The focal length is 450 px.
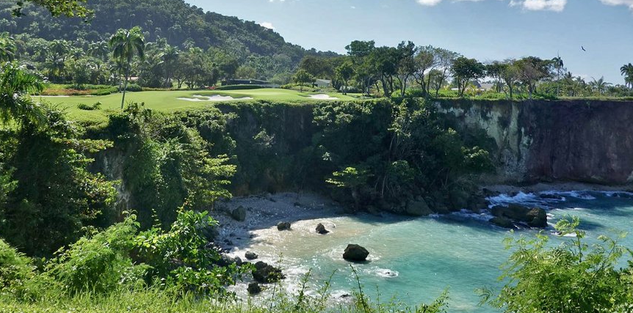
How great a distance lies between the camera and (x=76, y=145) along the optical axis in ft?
56.0

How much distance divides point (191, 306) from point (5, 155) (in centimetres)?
1156

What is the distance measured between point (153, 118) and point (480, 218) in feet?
91.2

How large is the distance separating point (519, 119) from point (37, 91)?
176ft

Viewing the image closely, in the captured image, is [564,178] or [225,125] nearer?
[225,125]

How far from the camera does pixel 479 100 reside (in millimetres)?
53238

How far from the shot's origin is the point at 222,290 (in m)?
8.67

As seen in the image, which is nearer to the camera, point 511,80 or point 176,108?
point 176,108

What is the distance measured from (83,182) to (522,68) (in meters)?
57.4

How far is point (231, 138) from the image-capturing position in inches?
1498

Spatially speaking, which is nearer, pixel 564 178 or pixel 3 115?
pixel 3 115

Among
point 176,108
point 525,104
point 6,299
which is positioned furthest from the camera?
point 525,104

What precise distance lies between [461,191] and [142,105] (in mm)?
29759

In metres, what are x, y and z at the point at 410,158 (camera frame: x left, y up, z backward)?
(-9.16, -0.21, -44.98)

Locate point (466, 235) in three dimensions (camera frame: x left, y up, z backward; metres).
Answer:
(-10.95, -5.81, -34.05)

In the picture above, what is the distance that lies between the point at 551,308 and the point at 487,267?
19300 millimetres

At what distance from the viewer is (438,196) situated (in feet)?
140

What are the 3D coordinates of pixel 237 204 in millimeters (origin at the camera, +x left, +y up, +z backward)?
(6516, -3980, -37022)

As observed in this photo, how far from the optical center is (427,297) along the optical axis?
72.3ft

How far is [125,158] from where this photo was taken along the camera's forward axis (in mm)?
23064

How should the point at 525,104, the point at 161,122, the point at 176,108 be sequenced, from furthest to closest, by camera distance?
the point at 525,104 > the point at 176,108 > the point at 161,122

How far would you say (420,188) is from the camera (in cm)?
4346

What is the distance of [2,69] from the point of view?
12981 mm
